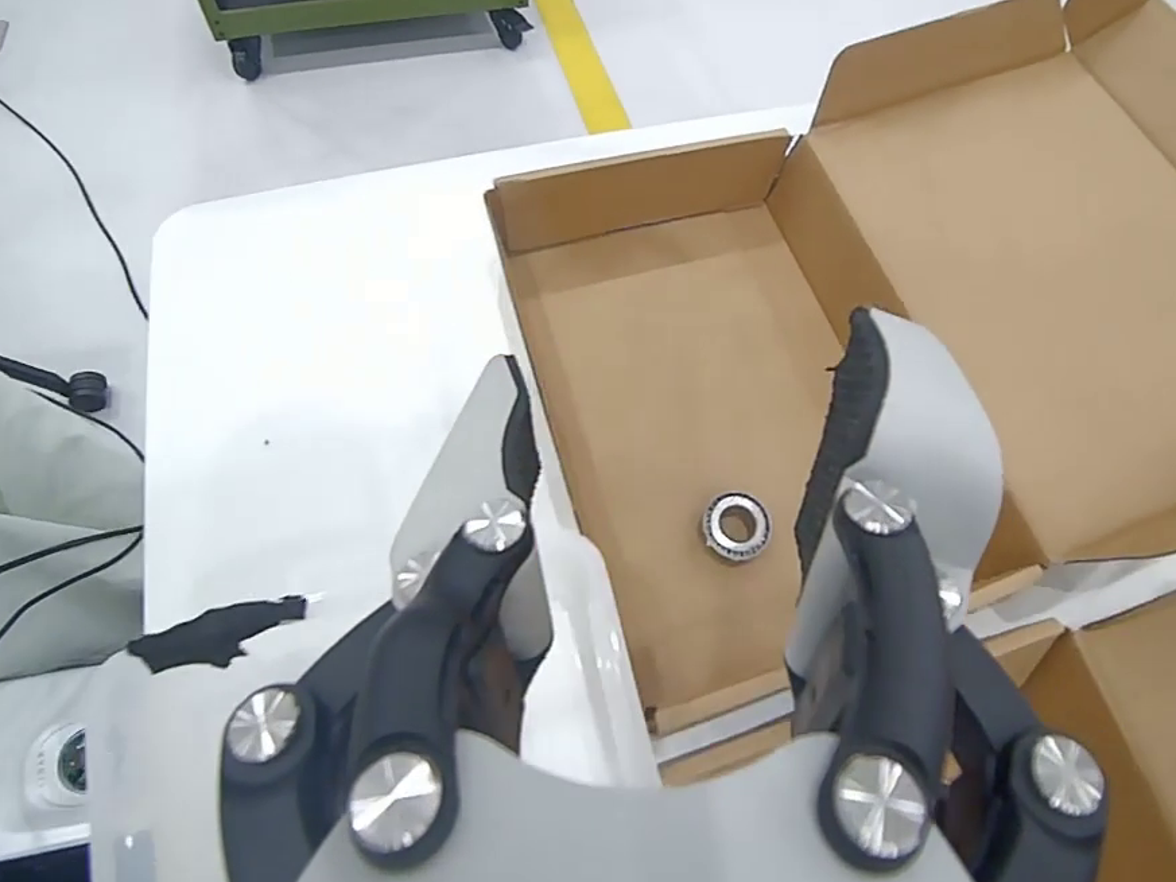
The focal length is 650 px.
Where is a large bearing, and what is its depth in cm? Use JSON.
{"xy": [738, 528], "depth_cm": 36.9}
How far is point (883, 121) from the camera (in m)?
0.44
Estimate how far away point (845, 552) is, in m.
0.08
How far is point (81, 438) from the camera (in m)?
0.61
